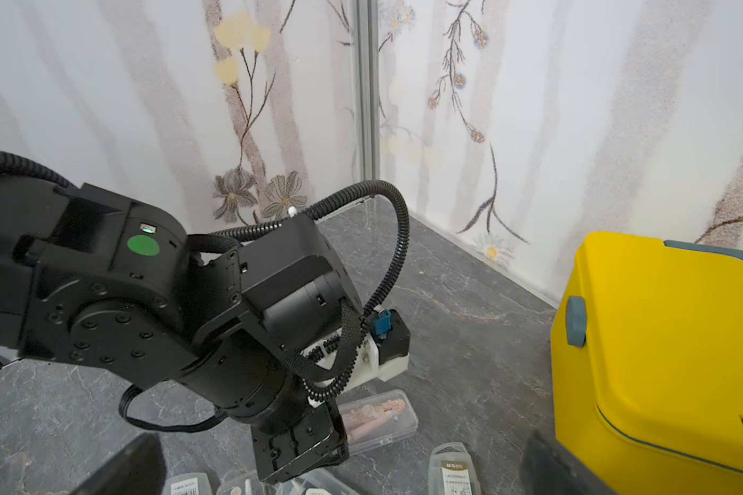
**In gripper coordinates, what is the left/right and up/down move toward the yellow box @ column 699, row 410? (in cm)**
25.2 to the right; 11.7 down

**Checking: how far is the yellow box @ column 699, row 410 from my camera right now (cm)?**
25.0

